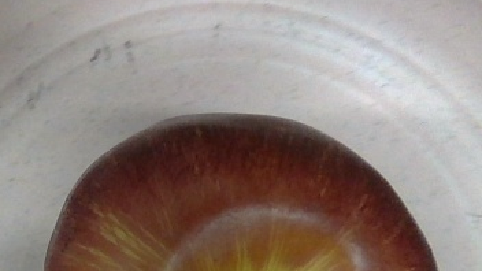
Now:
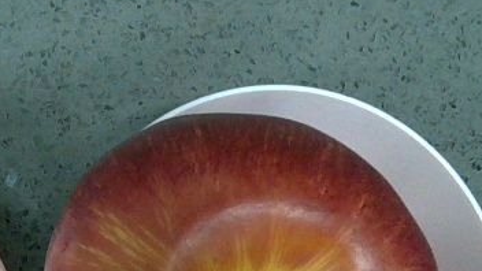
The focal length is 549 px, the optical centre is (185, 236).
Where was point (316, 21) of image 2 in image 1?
out of view
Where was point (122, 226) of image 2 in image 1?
moved
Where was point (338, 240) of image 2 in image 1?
moved
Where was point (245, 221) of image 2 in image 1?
moved
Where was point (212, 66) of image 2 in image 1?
out of view
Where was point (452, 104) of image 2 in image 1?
out of view
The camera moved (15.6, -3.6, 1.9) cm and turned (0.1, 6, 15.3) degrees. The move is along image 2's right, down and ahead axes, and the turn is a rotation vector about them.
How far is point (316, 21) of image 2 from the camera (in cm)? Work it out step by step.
In image 1: out of view, so can't triangulate
Depth ~ 19.8 cm
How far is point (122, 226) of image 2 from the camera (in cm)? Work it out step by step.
In image 1: it moved, so can't triangulate
Depth ~ 8.4 cm
